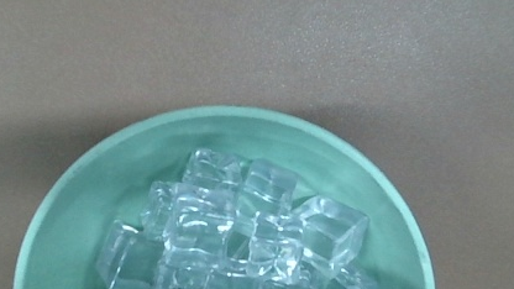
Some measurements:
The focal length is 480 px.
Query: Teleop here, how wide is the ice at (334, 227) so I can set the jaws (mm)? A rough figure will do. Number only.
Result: 23
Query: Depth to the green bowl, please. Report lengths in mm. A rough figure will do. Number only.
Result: 169
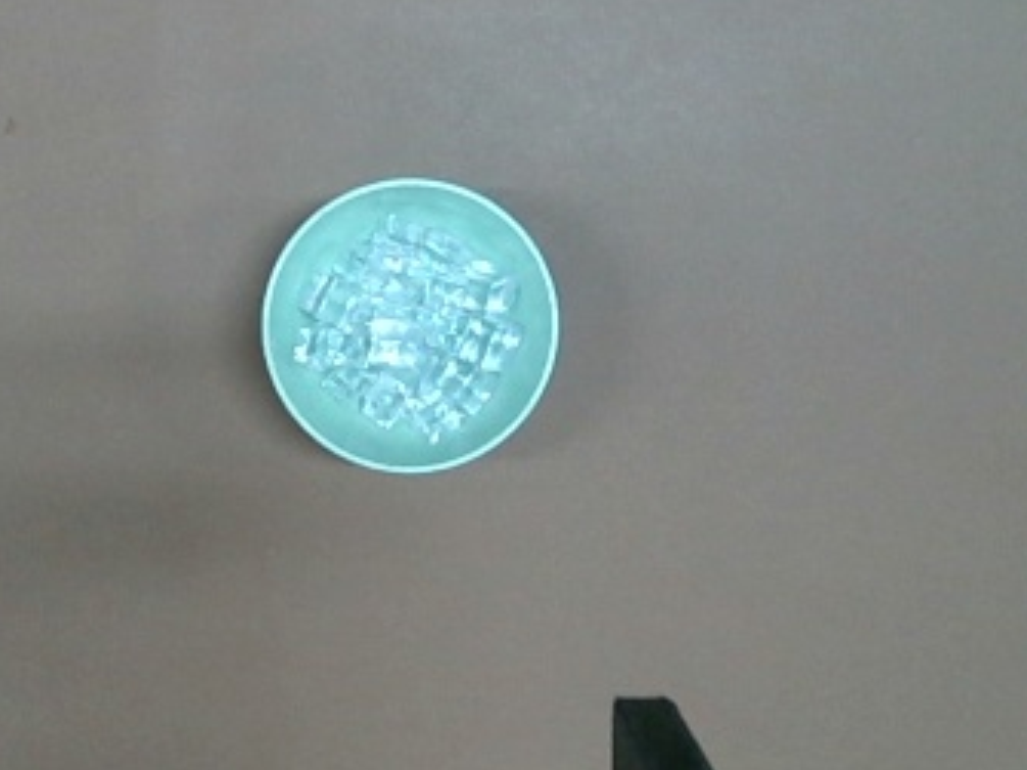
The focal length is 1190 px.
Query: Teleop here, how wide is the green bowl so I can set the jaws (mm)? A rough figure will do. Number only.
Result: 136
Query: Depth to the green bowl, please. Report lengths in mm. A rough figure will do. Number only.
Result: 558
